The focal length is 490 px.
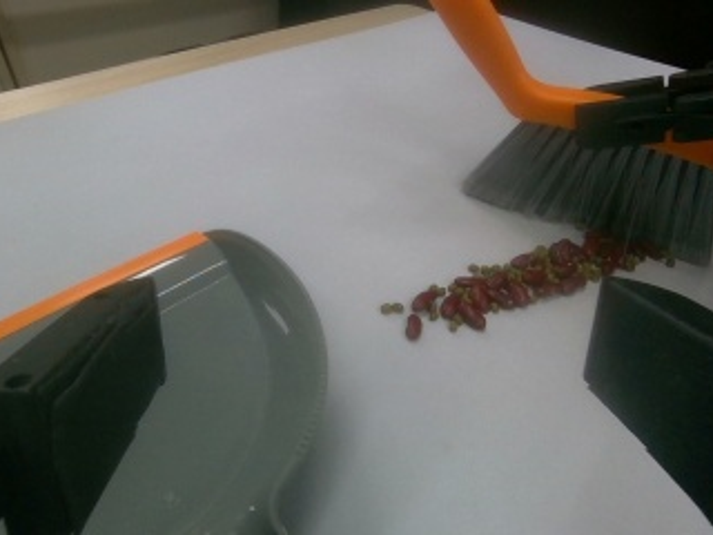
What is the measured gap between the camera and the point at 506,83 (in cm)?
26.2

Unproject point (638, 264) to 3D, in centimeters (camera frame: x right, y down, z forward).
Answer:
(15.7, -0.2, 28.0)

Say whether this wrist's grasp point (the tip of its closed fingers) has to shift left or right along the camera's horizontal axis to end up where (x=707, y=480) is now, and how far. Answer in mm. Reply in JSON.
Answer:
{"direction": "right", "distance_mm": 47}

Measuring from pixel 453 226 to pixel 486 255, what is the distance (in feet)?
0.093

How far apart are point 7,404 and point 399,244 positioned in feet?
0.760

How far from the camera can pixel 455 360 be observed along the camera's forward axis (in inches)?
8.59

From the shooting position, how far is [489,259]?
0.271m

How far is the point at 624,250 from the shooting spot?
28.6 cm

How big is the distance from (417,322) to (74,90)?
15.02 inches

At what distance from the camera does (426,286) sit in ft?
0.824

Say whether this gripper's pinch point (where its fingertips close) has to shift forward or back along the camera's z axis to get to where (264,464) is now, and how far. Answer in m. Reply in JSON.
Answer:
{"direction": "forward", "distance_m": 0.058}

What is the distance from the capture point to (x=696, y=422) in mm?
71

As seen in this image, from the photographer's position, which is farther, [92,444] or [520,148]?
[520,148]

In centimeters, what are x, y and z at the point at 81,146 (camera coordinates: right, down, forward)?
(-18.7, -8.3, 31.6)

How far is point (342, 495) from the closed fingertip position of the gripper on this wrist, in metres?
0.091

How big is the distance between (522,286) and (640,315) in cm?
17.8

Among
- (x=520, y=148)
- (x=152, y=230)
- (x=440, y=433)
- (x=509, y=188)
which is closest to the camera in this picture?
(x=440, y=433)

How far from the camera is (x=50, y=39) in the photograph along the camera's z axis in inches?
48.82

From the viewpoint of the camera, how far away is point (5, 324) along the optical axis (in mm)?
199

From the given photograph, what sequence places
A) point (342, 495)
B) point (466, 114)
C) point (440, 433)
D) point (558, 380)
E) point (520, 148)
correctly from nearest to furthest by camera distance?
1. point (342, 495)
2. point (440, 433)
3. point (558, 380)
4. point (520, 148)
5. point (466, 114)

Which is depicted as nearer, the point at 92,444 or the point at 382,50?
the point at 92,444

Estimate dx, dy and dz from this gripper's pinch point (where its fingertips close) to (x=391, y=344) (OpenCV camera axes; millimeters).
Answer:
(13, 27, 106)

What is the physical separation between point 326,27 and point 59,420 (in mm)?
626

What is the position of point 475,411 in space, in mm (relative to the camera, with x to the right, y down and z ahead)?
(48, 59, 200)

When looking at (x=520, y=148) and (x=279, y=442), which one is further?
(x=520, y=148)

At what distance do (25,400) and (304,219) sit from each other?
232 millimetres

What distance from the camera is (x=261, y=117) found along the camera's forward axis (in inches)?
14.59
